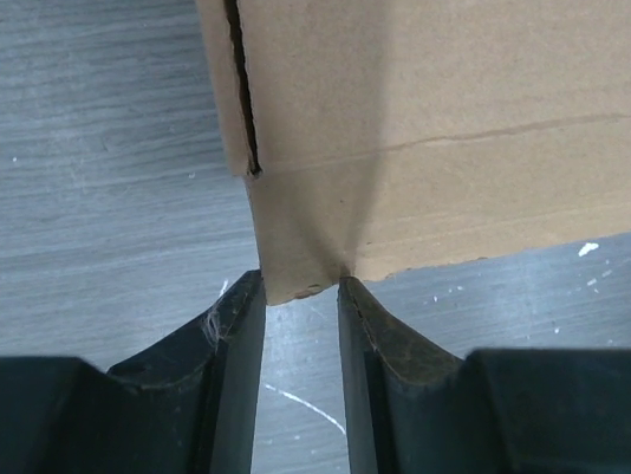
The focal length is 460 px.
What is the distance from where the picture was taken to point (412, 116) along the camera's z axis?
0.151m

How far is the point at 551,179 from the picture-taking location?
6.83 inches

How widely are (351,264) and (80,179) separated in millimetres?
101

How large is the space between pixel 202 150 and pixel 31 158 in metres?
0.057

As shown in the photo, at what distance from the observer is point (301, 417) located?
10.91 inches

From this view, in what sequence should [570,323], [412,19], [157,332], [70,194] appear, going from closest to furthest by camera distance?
[412,19] < [70,194] < [157,332] < [570,323]

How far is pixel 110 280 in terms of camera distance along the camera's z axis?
189mm

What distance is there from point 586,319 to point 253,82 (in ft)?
0.816

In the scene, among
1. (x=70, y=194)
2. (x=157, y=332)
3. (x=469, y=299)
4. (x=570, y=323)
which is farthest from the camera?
(x=570, y=323)

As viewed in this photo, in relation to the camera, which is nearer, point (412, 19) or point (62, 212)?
point (412, 19)

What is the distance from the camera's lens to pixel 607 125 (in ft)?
0.548

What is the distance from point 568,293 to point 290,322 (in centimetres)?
15.7

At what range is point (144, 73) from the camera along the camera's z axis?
0.144 metres

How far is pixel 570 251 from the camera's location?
0.780ft

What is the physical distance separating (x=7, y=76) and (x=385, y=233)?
0.132m

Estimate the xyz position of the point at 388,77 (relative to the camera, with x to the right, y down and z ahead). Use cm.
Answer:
(2.3, -5.0, 14.3)

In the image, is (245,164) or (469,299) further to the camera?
(469,299)

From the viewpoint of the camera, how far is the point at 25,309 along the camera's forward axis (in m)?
0.189

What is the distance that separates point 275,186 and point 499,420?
122mm

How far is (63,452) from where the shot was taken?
3.2cm

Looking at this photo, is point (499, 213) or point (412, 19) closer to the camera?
point (412, 19)

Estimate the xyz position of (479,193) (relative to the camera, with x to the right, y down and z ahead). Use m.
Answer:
(0.060, -0.016, 0.170)

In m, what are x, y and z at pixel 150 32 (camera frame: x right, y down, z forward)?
(-0.050, -0.062, 0.138)
